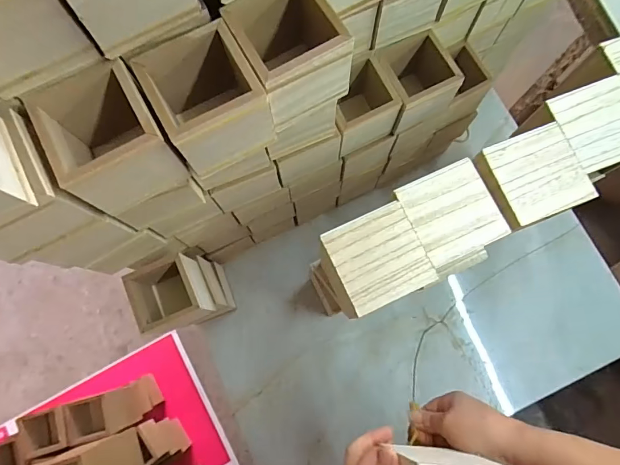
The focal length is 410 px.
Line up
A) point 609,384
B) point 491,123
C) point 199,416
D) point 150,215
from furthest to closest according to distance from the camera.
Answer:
1. point 609,384
2. point 199,416
3. point 491,123
4. point 150,215

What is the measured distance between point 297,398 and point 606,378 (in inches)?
55.91

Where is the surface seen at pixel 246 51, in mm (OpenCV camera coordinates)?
(-54, -155, 352)

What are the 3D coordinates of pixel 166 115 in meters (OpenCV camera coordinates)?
(-0.120, -0.098, 0.343)

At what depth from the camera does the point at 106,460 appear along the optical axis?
83.9 centimetres

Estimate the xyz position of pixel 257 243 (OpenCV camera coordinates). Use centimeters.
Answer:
(-11.1, 2.2, 87.6)

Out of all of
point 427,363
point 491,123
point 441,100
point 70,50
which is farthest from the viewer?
point 491,123

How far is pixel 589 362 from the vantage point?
0.92 meters

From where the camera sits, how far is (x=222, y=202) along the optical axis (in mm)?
563

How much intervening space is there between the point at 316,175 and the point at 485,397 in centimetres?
59.9

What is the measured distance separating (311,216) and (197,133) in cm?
54.0

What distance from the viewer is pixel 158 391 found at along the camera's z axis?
51.56 inches

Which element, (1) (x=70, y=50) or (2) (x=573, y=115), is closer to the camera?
(1) (x=70, y=50)

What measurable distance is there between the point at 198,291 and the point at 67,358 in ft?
3.30

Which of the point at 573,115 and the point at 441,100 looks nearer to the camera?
the point at 573,115

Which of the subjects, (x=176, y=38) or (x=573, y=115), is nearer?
(x=176, y=38)

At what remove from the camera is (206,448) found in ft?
4.36

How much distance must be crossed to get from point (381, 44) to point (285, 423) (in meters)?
0.71

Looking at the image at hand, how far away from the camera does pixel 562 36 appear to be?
1327mm

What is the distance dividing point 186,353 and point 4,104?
115.8 centimetres

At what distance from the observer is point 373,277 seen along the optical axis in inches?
15.98

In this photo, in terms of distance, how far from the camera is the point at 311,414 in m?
0.83

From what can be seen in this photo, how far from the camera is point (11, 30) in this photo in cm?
30.1
